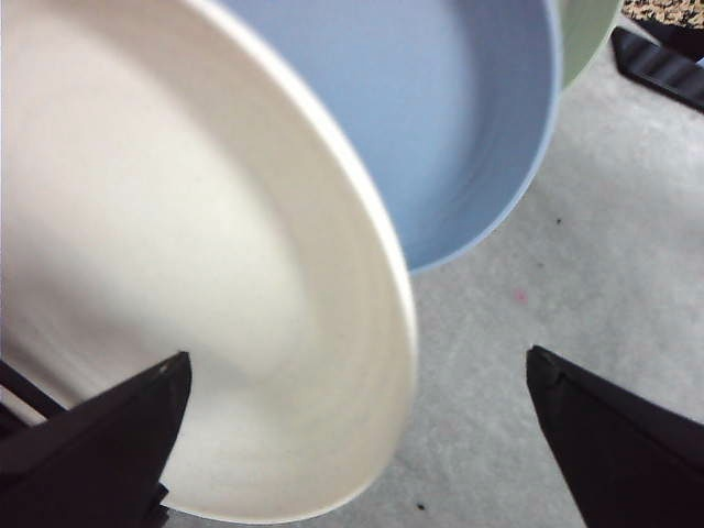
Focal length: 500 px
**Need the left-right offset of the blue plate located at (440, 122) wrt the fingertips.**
36 mm to the right, approximately.

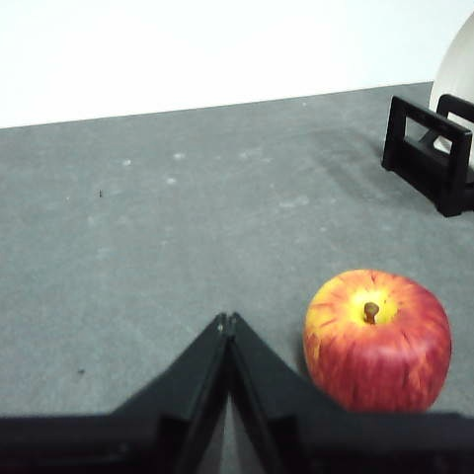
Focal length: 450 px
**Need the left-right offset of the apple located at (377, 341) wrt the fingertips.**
68 mm to the right, approximately.

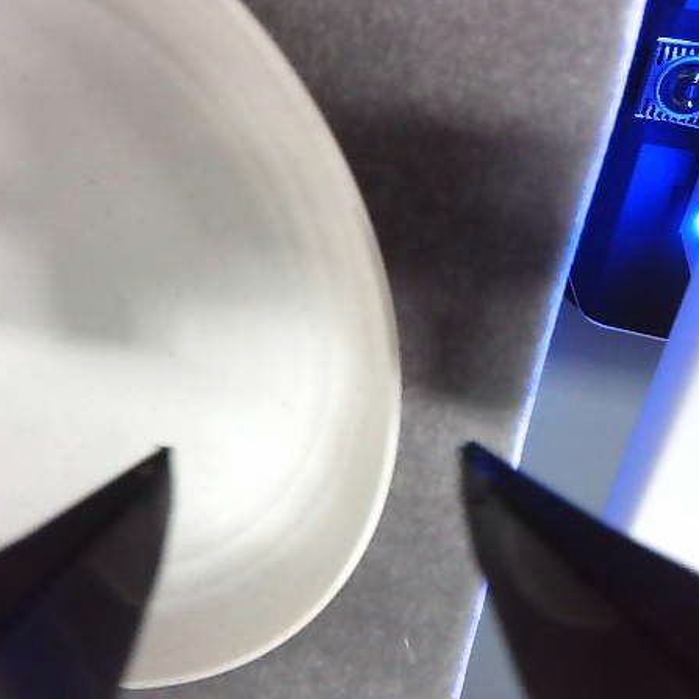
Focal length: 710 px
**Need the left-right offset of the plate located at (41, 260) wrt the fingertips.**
63 mm to the left, approximately.

